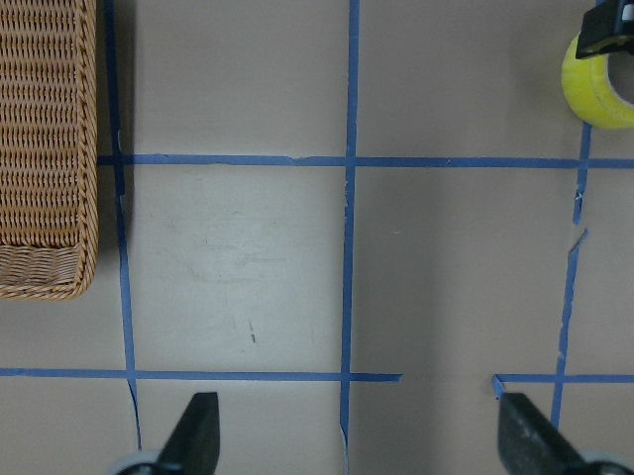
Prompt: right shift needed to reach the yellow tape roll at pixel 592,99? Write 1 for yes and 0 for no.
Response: 1

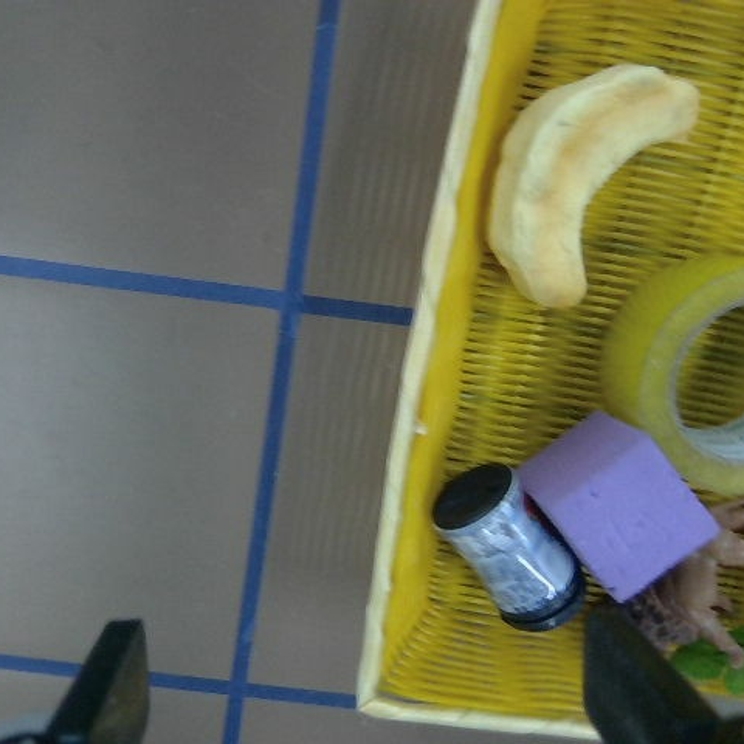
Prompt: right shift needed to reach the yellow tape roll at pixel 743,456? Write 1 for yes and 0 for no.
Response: 1

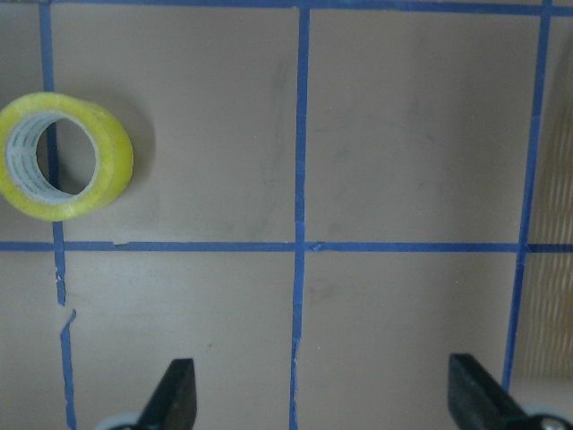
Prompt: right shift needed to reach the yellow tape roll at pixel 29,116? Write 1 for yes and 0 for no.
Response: 0

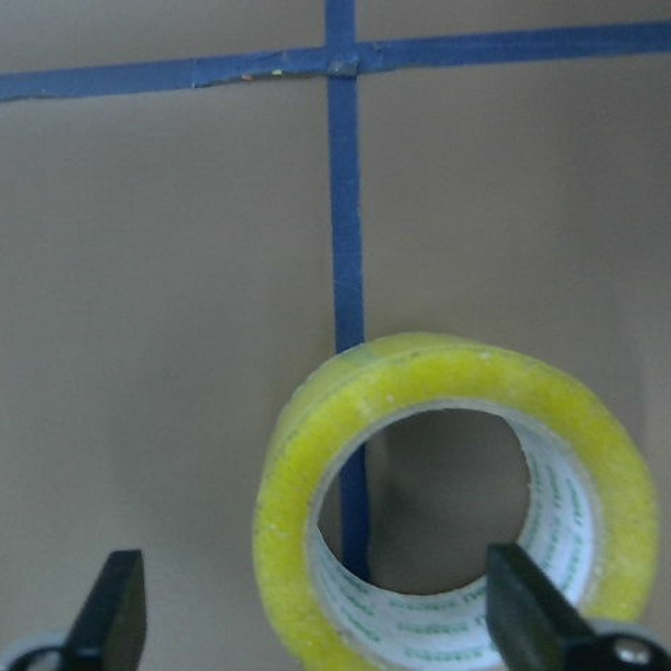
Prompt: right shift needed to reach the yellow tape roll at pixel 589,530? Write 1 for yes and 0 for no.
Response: 1

